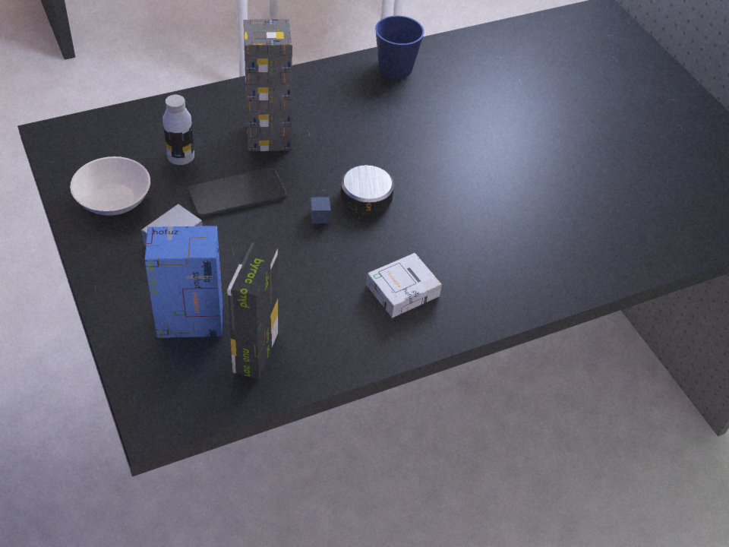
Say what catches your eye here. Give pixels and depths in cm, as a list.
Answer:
- box [184, 280]: 130.0 cm

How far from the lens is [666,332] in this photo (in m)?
2.182

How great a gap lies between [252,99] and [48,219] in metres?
0.370

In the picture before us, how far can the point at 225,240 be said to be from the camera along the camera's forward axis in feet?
4.985

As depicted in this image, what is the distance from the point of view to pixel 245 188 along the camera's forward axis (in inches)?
62.43

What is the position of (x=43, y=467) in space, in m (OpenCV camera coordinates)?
(-0.641, 0.388, 1.963)

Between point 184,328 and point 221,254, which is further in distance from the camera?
point 221,254

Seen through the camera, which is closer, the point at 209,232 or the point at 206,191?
the point at 209,232

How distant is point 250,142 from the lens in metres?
1.640

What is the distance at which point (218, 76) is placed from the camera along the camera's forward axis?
2809mm

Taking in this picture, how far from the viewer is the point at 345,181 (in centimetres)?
157.1

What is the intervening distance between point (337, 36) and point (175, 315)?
5.915 ft

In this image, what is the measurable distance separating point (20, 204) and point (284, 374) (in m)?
1.337

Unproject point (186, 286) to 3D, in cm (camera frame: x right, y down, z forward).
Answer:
(-23.7, 1.7, 130.9)

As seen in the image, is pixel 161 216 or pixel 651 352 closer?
pixel 161 216

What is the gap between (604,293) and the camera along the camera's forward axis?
149.7cm

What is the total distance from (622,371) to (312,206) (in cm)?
99.8

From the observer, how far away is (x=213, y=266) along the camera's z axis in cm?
128.3
